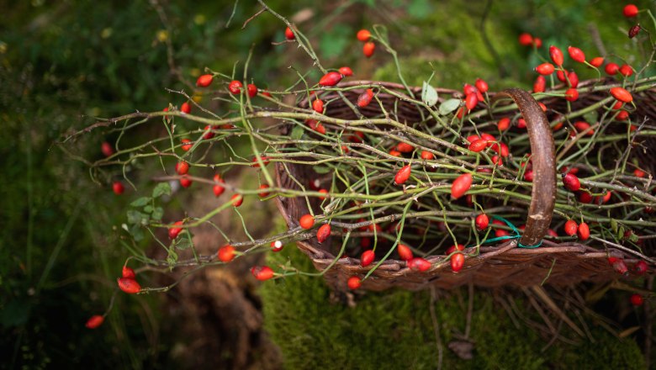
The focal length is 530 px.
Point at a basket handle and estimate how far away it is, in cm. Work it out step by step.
Pixel: (540, 165)
Edge pixels: (528, 92), (538, 244)
Size in the image = √((538 - 528)² + (244 - 92)²) = 152 px
Real size ≈ 13.5 cm
Distance = focal length × real size / size in the image = 530 × 13.5 / 152 = 47.1 cm
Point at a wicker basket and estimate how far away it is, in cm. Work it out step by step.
Pixel: (488, 259)
Edge pixels: (279, 185), (636, 259)
Size in the image = √((636 - 279)² + (259 - 185)²) = 365 px
Real size ≈ 37.5 cm
Distance = focal length × real size / size in the image = 530 × 37.5 / 365 = 54.5 cm
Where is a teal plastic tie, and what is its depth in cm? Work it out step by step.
Pixel: (510, 236)
Edge pixels: (492, 217), (541, 245)
Size in the image = √((541 - 492)² + (245 - 217)²) = 56 px
Real size ≈ 5.5 cm
Distance = focal length × real size / size in the image = 530 × 5.5 / 56 = 52.1 cm
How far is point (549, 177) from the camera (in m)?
0.466
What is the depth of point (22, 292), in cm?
76.2
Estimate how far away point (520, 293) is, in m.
0.717
